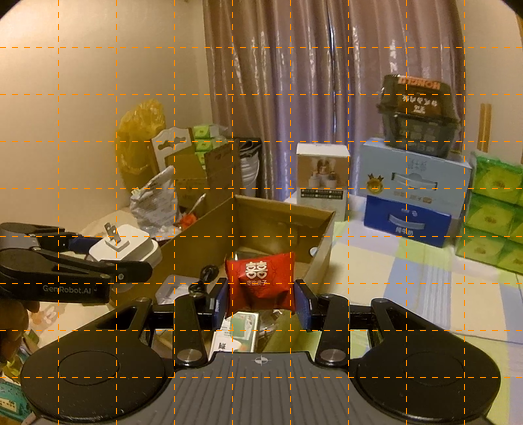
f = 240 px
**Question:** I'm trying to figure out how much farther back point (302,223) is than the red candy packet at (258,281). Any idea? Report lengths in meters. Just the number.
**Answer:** 0.315

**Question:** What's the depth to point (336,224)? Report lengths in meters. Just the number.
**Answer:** 0.631

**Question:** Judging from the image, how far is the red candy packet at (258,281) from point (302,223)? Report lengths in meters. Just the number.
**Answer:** 0.327

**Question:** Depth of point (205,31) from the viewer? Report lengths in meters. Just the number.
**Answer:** 1.474

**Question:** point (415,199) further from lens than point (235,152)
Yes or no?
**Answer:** No.

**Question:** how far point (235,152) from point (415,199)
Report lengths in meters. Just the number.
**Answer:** 1.139

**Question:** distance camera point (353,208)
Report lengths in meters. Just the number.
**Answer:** 0.696

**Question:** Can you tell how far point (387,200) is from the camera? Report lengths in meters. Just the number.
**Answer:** 0.536

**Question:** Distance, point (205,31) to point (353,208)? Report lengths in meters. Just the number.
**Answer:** 1.853

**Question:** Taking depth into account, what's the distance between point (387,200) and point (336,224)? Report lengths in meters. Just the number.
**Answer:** 0.153

